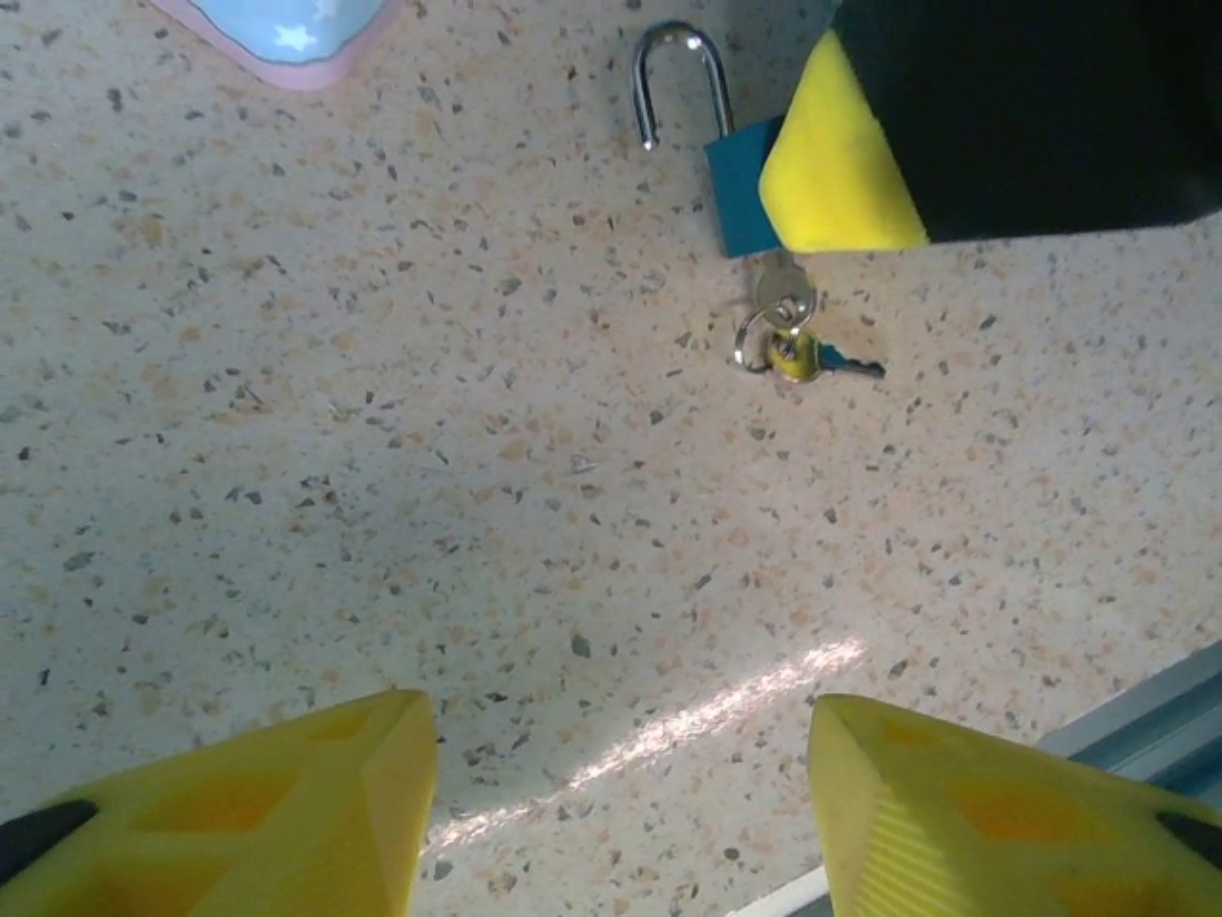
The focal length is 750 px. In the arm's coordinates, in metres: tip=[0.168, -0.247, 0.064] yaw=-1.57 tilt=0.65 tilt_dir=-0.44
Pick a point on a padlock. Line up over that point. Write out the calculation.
Padlock: pixel (736, 153)
Where the gripper would land: (537, 660)
Gap right in the picture ~ 0.035 m
Gap up in the picture ~ 0.100 m
Picture right, in the arm's axes = (cos(yaw), sin(yaw)) = (cos(-1.57), sin(-1.57)) = (0.001, -1.000)
Picture up, in the arm's axes = (-sin(yaw), cos(yaw)) = (1.000, 0.001)
Move = gap right * picture right + gap up * picture up = 0.035 * (0.001, -1.000) + 0.100 * (1.000, 0.001) = (0.100, -0.035) m
Target = tip + move = (0.168, -0.247) + (0.100, -0.035) = (0.268, -0.282) m
Distance to move = sqrt(0.100**2 + (-0.035)**2) = 0.106 m
Lined up before the move (within 0.02 m)? 0.106 >= 0.02, so no
